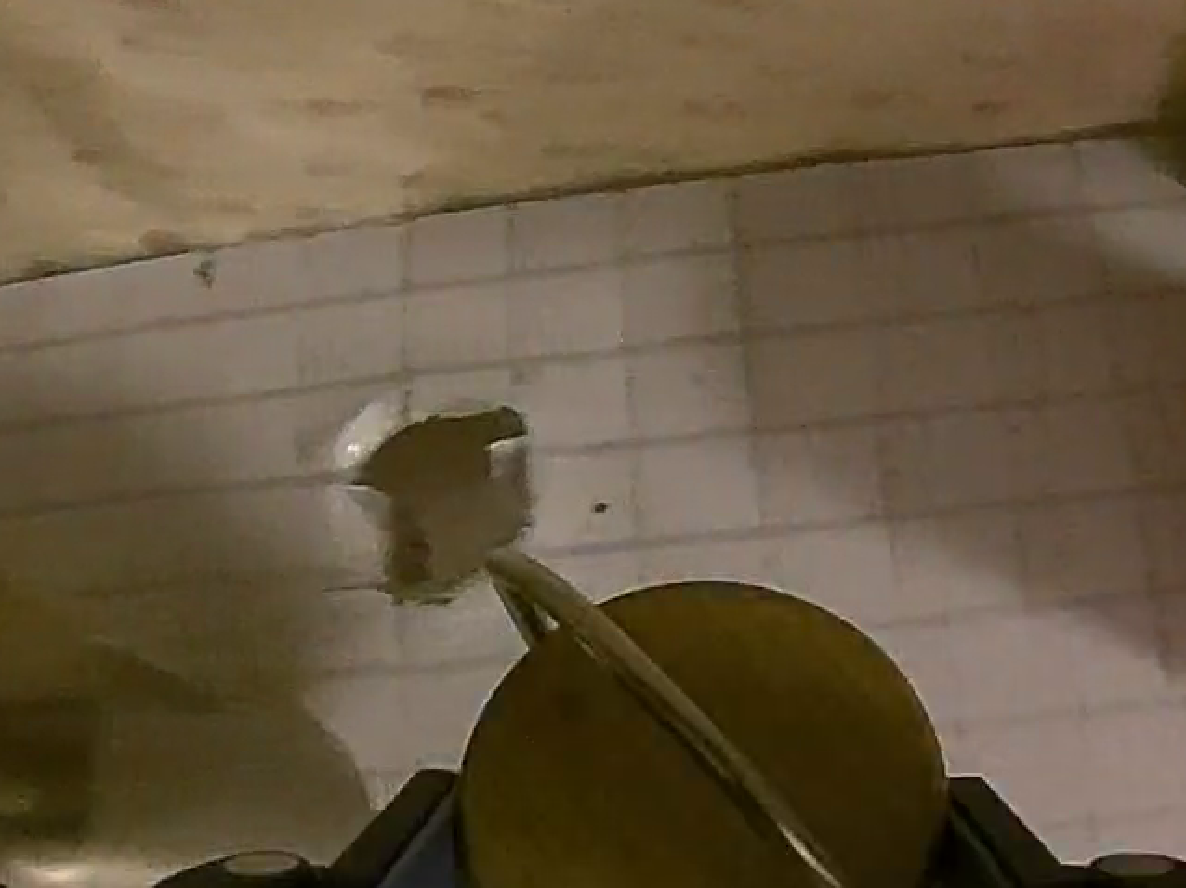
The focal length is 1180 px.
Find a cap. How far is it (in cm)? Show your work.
Position in the image: (658, 809)
Endpoints: (457, 782), (933, 852)
Size in pixels = sqrt((933 - 457)^2 + (852 - 782)^2) = 481 px
Physical size: about 4.9 cm
Depth = focal length * physical size / size in pixels = 1180 * 4.9 / 481 = 12.0 cm
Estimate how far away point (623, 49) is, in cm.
21.5
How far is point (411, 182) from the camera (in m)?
0.26
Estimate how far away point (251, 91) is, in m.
0.22
